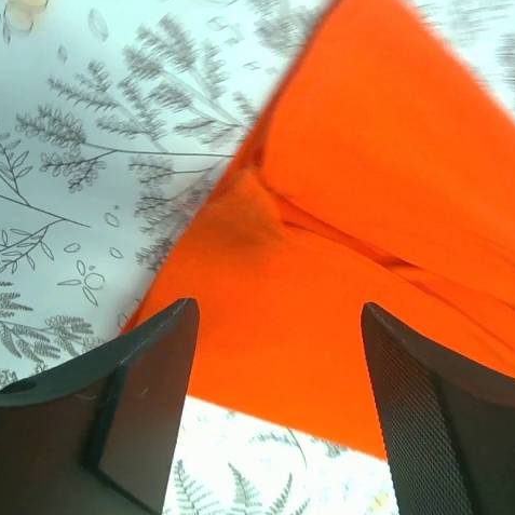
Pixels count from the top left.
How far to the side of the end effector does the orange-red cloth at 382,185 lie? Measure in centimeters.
Right 5.3 centimeters.
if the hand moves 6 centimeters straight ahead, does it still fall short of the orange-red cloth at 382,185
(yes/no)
Yes.
